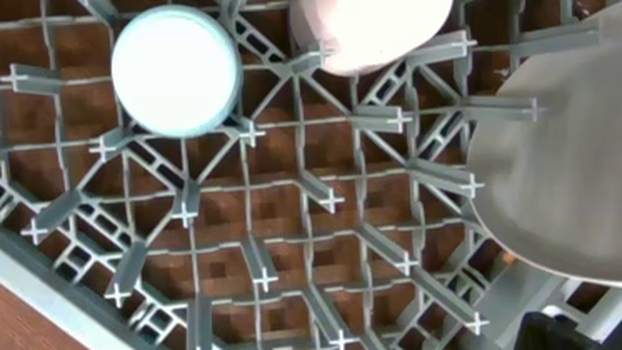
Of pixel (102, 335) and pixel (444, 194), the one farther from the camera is pixel (444, 194).
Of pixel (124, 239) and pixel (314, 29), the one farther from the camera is pixel (124, 239).
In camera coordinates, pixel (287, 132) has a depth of 360 mm.
